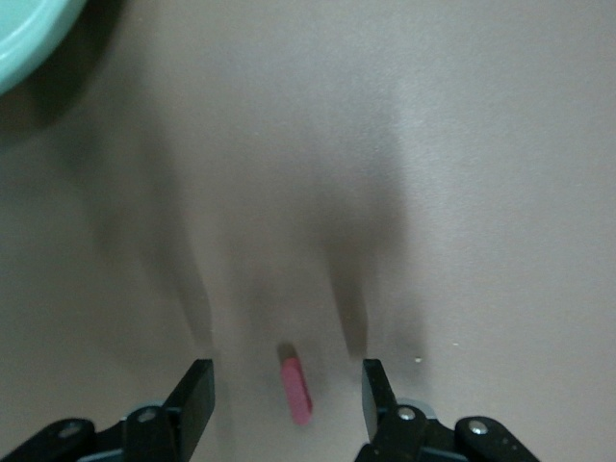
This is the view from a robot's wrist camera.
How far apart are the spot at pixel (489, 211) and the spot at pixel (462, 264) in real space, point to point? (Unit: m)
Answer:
Approx. 0.023 metres.
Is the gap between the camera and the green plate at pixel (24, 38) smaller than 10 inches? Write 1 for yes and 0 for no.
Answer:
1
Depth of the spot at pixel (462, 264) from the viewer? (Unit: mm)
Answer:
Approx. 151 millimetres.
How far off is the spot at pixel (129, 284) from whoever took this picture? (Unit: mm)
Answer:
Approx. 163 millimetres.
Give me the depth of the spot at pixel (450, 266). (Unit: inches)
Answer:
Approx. 6.0 inches.
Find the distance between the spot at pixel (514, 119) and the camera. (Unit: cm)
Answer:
Approx. 14.0 centimetres.
